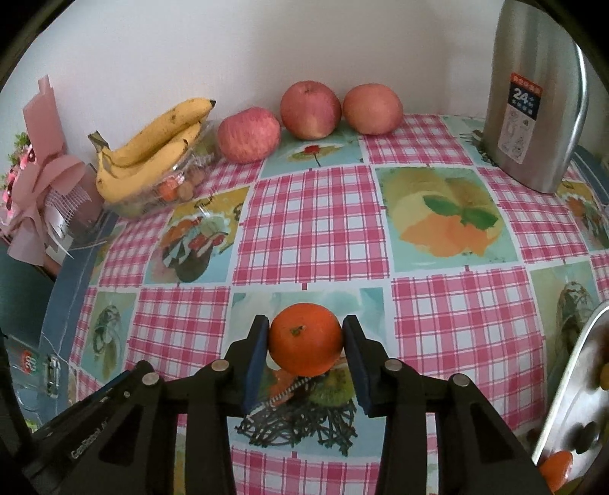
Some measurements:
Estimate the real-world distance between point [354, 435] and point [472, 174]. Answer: The vector from point [354, 435] to point [472, 174] has a length of 252 mm.
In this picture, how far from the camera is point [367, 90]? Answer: The photo places point [367, 90] at a depth of 207 mm.
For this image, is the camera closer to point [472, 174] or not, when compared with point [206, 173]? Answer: Yes.
